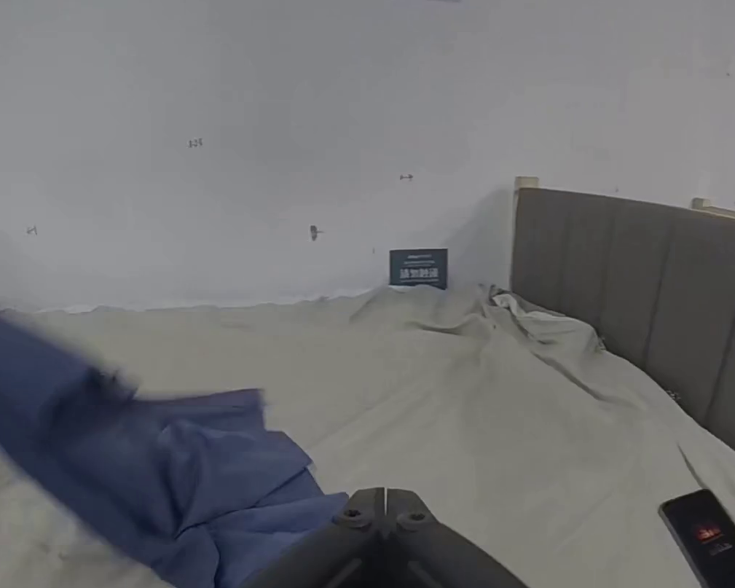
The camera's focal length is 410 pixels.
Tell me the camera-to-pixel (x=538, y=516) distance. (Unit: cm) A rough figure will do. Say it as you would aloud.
Thirty-five centimetres
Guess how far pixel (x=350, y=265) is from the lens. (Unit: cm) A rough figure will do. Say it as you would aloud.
One hundred twenty-one centimetres
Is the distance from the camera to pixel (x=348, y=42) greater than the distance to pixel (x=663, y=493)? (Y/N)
Y
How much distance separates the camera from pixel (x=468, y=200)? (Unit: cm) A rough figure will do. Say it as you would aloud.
One hundred nineteen centimetres
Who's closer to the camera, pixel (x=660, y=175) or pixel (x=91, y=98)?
Pixel (x=91, y=98)
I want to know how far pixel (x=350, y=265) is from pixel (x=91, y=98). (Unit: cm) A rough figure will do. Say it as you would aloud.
Ninety-seven centimetres
